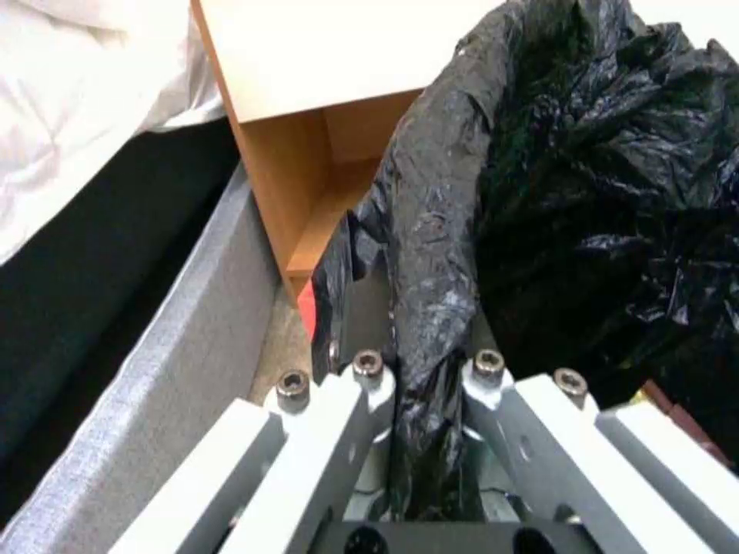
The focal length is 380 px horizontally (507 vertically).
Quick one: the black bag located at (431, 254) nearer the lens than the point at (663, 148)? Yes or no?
yes
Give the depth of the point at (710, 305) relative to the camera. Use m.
0.182 meters.
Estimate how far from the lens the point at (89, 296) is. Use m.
The camera is 0.384 meters from the point at (89, 296).
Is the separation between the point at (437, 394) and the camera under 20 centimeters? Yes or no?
yes
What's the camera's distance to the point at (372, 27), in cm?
I'd estimate 43.0 centimeters.
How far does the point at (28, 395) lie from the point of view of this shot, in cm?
Approximately 33.0 centimeters.
